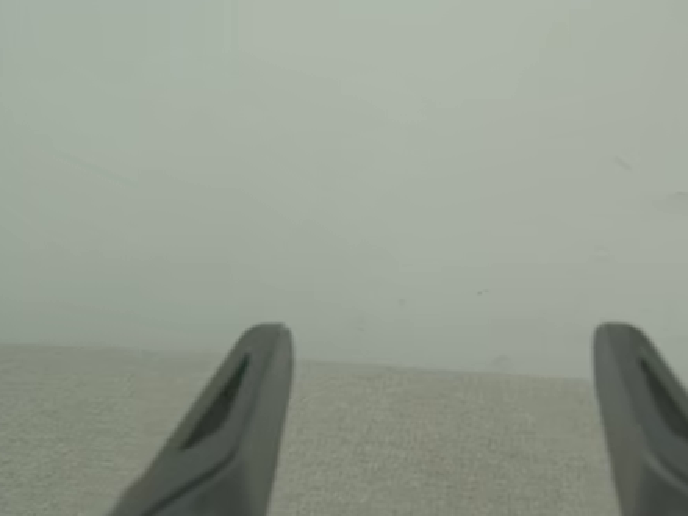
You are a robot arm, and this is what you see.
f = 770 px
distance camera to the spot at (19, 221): 29.5 inches.
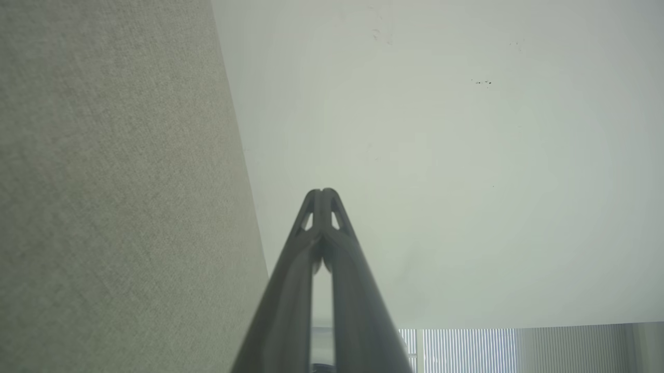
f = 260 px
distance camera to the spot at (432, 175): 28.3 inches.
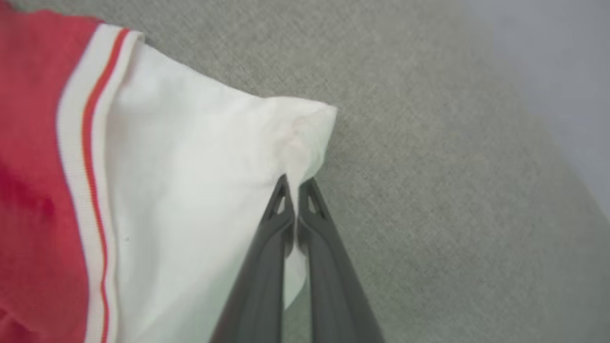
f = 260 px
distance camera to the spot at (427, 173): 6.0 inches.
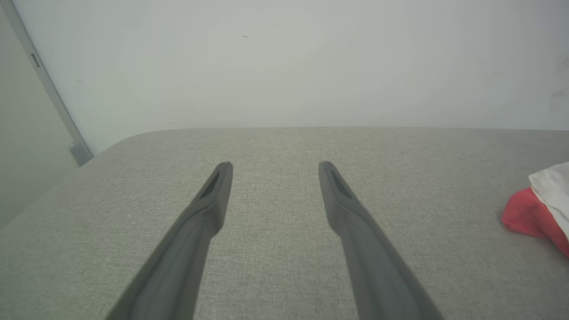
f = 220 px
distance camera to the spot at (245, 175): 11.9 inches.
